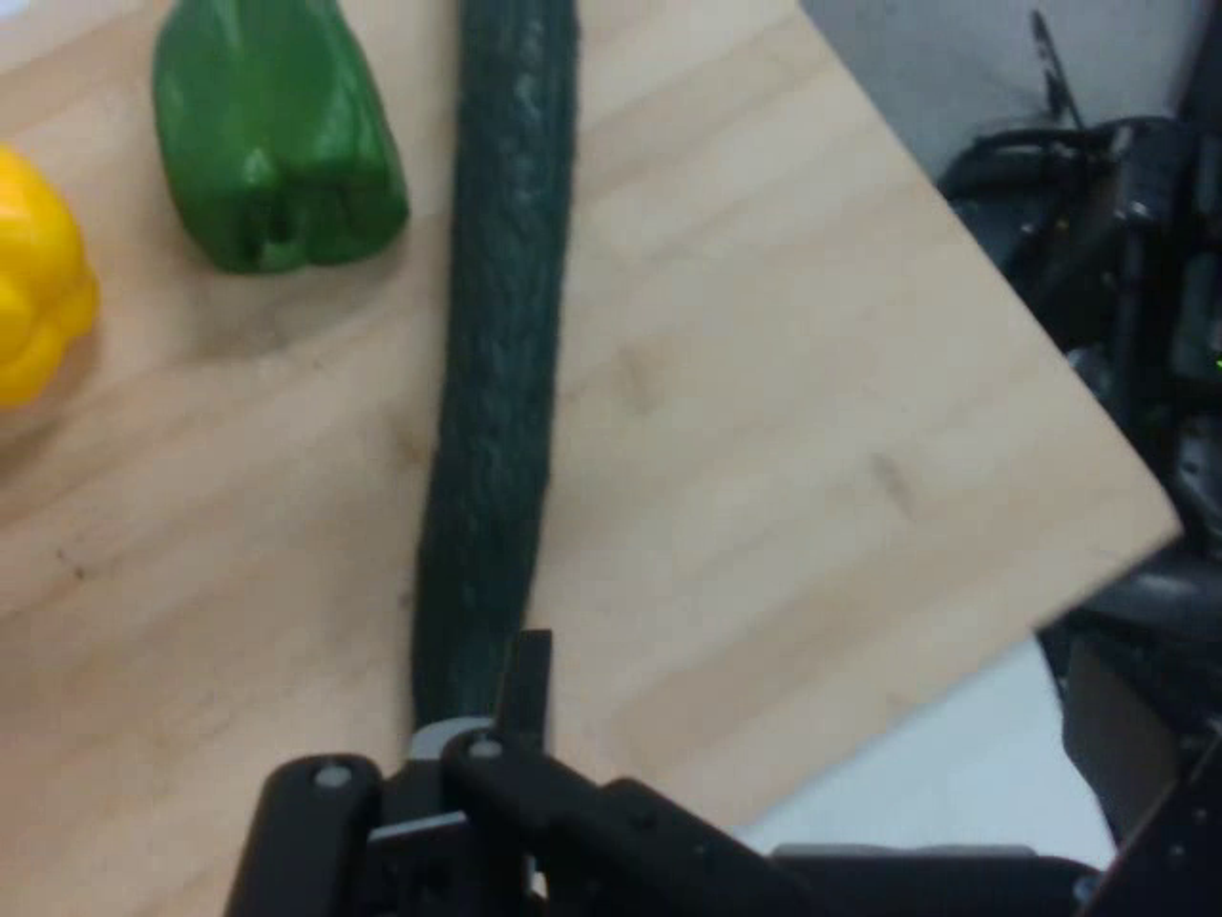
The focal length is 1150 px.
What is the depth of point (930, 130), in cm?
105.6
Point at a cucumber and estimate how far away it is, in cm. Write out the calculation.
Position in the image: (520, 42)
Edge pixels: (446, 359), (555, 368)
Span in pixels = √((555 - 446)² + (368 - 359)²) = 109 px
Physical span ≈ 3.2 cm
Distance = focal length · physical span / span in pixels = 1150 · 3.2 / 109 = 33.8 cm
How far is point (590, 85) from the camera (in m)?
0.40
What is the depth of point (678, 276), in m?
0.38
